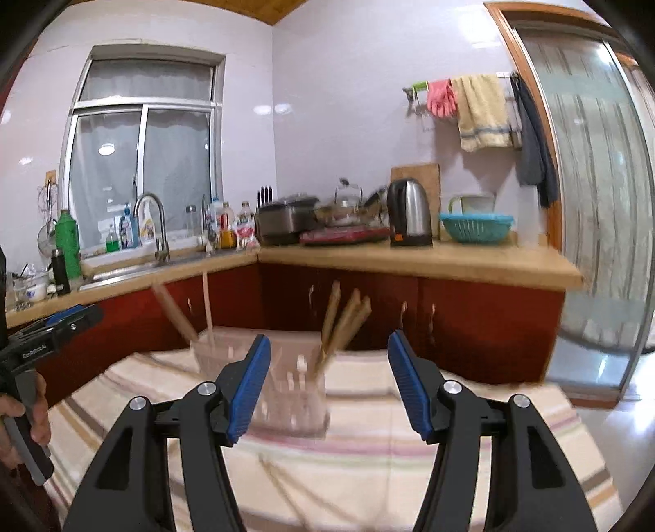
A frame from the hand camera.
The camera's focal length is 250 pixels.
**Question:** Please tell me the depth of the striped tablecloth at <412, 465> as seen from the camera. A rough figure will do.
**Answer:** Roughly 0.24 m.

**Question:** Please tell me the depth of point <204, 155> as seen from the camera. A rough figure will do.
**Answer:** Roughly 1.48 m.

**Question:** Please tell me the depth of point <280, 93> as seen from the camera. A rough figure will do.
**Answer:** Roughly 1.56 m.

